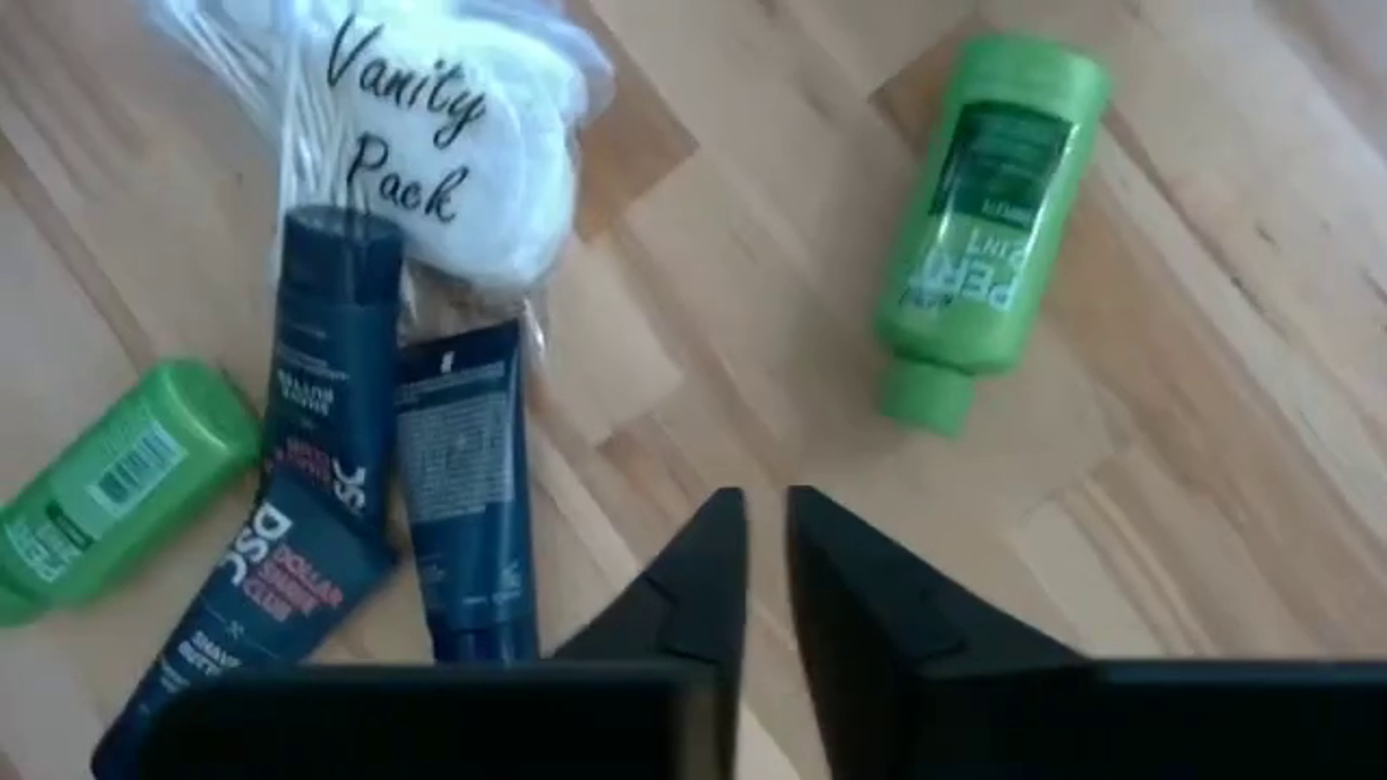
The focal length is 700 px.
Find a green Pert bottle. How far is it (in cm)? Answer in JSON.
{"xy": [1013, 139], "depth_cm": 16.6}
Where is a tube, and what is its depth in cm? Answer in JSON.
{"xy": [464, 469], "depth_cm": 19.3}
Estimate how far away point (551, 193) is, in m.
0.183
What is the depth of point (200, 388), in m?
0.204
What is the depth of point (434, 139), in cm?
17.7
